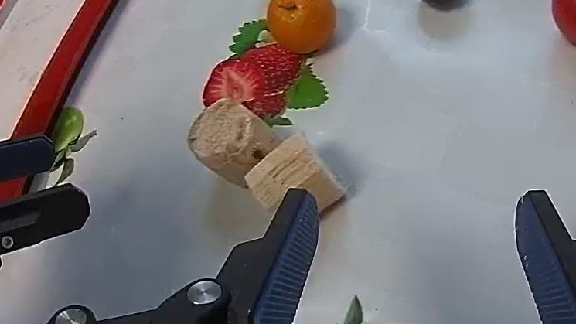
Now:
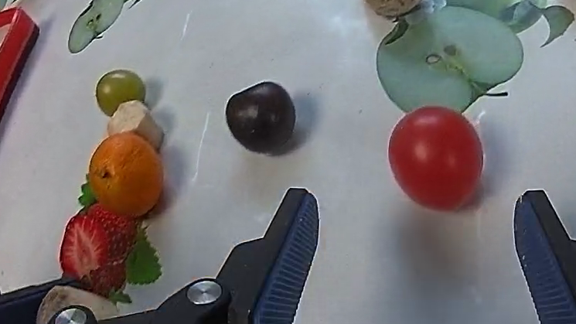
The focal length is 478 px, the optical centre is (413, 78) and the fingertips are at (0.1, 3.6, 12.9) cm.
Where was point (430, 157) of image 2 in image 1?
out of view
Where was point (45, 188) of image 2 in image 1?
[182, 45]
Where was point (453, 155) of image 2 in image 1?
out of view
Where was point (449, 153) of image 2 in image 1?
out of view
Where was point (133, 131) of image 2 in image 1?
out of view
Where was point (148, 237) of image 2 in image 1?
[313, 71]
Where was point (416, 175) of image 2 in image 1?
[574, 15]
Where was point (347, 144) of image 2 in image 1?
[506, 6]
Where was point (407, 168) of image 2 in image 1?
[568, 10]
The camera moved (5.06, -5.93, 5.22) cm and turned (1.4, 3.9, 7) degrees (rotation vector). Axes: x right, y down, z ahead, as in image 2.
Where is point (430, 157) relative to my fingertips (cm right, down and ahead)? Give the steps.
Same point in image 1: out of view, so can't triangulate
Depth by eye ≈ 14.0 cm
Right of the camera = (x - centre x) · depth / focal length = (430 - 413) · 14.0 / 478 = 0.5 cm
Down from the camera = (y - centre y) · depth / focal length = (157 - 78) · 14.0 / 478 = 2.3 cm
Offset = (right, down, depth) - fingertips = (0.5, 2.3, 14.0) - (0.1, 3.6, 12.9) = (0.4, -1.3, 1.1) cm
Between the fingers? maybe
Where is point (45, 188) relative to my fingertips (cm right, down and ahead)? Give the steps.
Same point in image 1: (182, 45)
Lens distortion: too large to triangulate
Depth by eye ≈ 20.7 cm
Right of the camera ≈ -21.0 cm
Down from the camera ≈ 6.3 cm
Offset = (right, down, depth) - fingertips = (-21.0, 6.3, 20.7) - (0.1, 3.6, 12.9) = (-21.1, 2.7, 7.8) cm
Between the fingers? no
